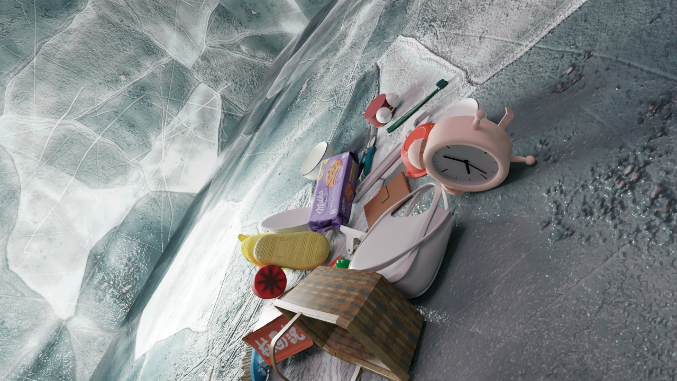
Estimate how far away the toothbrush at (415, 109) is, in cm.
115.5
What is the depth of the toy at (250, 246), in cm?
125.3
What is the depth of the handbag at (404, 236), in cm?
83.5
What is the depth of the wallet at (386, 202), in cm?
100.9
